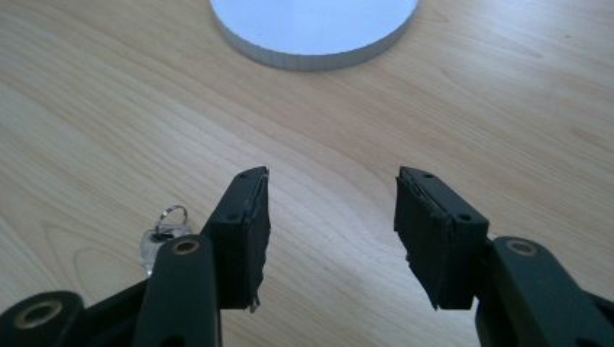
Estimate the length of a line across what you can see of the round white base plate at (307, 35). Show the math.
Physical span ≈ 13.1 cm
Opposite edges: (225, 35), (400, 35)
Span in pixels = 400 − 225 = 175 px
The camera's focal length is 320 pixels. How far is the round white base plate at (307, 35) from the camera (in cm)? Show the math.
Depth = focal length × physical span / span in pixels = 320 × 13.1 / 175 = 24.0 cm
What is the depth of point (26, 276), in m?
0.175
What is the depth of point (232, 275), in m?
0.074
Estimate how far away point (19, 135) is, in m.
0.214
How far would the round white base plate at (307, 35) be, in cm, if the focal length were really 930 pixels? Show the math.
Depth = focal length × physical span / span in pixels = 930 × 13.1 / 175 = 69.6 cm
